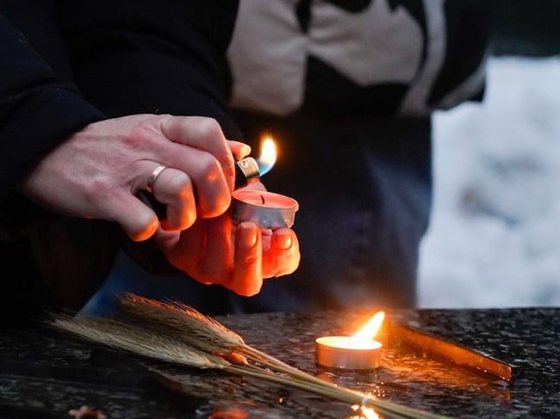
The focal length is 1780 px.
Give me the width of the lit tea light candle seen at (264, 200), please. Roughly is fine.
4 cm
